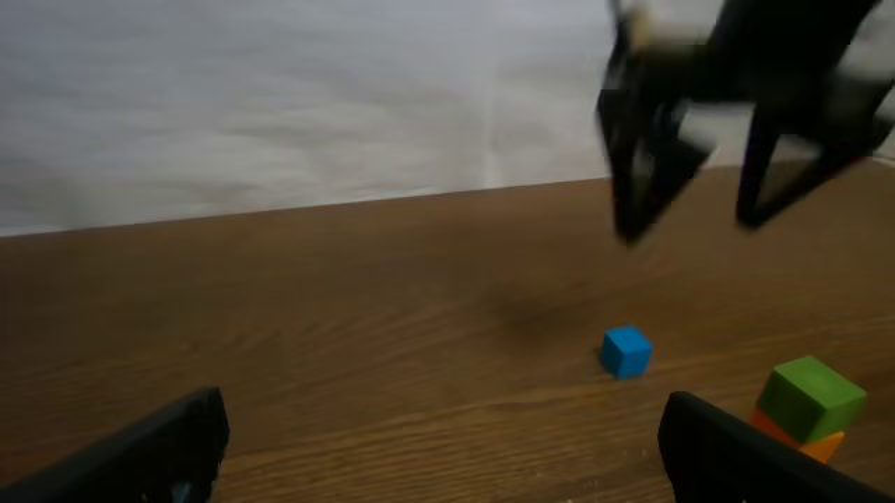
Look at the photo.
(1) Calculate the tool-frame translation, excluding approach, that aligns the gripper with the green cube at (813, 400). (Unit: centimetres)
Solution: 17.8 centimeters to the right, then 8.5 centimeters down.
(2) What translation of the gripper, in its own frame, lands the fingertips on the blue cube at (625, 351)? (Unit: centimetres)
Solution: 13.5 centimeters to the right, then 14.3 centimeters down, then 20.5 centimeters forward.
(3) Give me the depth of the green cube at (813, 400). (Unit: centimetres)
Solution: About 21.7 centimeters.
